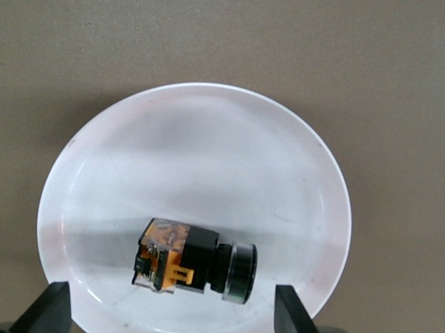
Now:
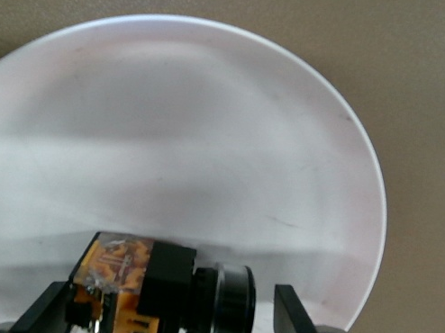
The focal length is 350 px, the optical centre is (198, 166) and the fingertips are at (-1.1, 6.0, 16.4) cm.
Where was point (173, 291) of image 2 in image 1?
[203, 253]
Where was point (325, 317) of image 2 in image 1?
[313, 290]
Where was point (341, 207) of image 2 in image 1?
[321, 208]
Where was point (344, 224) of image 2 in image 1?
[323, 221]
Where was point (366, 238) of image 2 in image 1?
[338, 231]
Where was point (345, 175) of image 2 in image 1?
[322, 186]
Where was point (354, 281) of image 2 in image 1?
[332, 262]
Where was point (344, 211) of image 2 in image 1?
[323, 211]
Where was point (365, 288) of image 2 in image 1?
[338, 267]
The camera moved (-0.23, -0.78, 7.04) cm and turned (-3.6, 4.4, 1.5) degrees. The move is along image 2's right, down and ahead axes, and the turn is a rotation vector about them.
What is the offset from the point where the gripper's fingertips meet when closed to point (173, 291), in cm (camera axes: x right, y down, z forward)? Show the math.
Match in image 1: (203, 253)
Lens distortion: small
Without the rotation = (203, 253) rotated by (3.6, -4.4, -1.5) degrees = (178, 230)
Parallax in y = 230 - 291 = -61 px
Pixels from centre = 230 - 166 = 64 px
Depth = (focal length * move down - pixels from centre * move ahead) / parallax = (350 * (-0.78) - 64 * 7.04) / (-61) = (-273 - 450.56) / (-61) = -723.56 / (-61) = 11.9 cm
Right of the camera = (x - centre x) * depth / focal length = (173 - 198) * 11.9 / 350 = -0.8 cm
Down from the camera = (y - centre y) * depth / focal length = (291 - 166) * 11.9 / 350 = 4.2 cm
Offset = (right, down, depth) - fingertips = (-0.8, 4.2, 11.9) - (-1.1, 6.0, 16.4) = (0.3, -1.8, -4.5) cm
Between the fingers? no
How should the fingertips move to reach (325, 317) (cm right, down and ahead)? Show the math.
Match in image 1: (313, 290)
Lens distortion: small
Without the rotation = (313, 290) rotated by (3.6, -4.4, -1.5) degrees = (285, 261)
Parallax in y = 261 - 317 = -56 px
Pixels from centre = 261 - 166 = 95 px
Depth = (focal length * move down - pixels from centre * move ahead) / parallax = (350 * (-0.78) - 95 * 7.04) / (-56) = (-273 - 668.8) / (-56) = -941.8 / (-56) = 16.8 cm
Right of the camera = (x - centre x) * depth / focal length = (325 - 198) * 16.8 / 350 = 6.1 cm
Down from the camera = (y - centre y) * depth / focal length = (317 - 166) * 16.8 / 350 = 7.2 cm
Offset = (right, down, depth) - fingertips = (6.1, 7.2, 16.8) - (-1.1, 6.0, 16.4) = (7.2, 1.2, 0.4) cm
Between the fingers? no
